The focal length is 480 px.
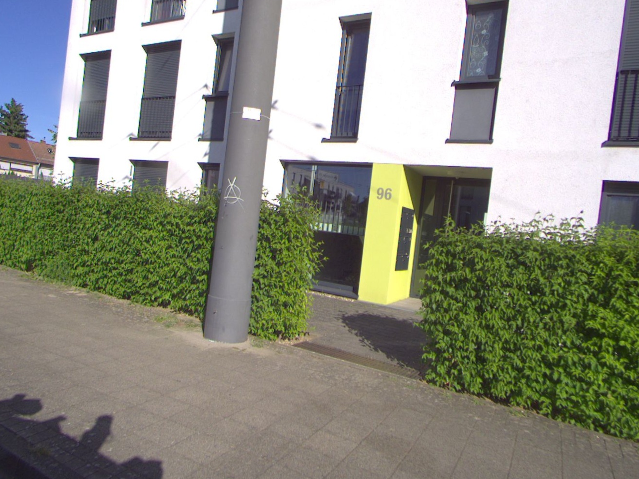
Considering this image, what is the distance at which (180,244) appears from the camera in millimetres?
6424

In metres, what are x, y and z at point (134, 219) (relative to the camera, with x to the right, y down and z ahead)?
(-2.69, -0.28, 6.73)

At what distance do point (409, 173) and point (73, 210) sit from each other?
230 inches

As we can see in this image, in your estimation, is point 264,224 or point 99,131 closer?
point 264,224

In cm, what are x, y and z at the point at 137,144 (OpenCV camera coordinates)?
(-467, -233, 1185)

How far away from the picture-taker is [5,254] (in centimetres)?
850

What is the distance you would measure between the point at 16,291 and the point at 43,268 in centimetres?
130

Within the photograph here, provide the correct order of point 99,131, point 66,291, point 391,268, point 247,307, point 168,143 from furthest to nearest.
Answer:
1. point 99,131
2. point 168,143
3. point 391,268
4. point 66,291
5. point 247,307

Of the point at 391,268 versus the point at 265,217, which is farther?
the point at 391,268

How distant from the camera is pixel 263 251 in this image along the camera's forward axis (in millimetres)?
5842

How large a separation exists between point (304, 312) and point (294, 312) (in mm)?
110

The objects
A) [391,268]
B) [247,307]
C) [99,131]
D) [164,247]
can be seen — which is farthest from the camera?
[99,131]

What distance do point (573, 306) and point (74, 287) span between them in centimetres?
680

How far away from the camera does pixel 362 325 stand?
6.91m

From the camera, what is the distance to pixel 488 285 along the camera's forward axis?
4584 mm

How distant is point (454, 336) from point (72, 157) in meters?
12.2

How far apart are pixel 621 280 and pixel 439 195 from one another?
5610 mm

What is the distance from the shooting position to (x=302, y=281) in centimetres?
597

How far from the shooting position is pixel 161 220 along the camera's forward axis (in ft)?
21.2

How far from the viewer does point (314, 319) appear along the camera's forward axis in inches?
264

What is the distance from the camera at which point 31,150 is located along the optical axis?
61.7 metres

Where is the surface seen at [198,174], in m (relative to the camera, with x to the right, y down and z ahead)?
(-2.83, -1.47, 10.92)

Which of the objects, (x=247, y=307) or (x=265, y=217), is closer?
(x=247, y=307)
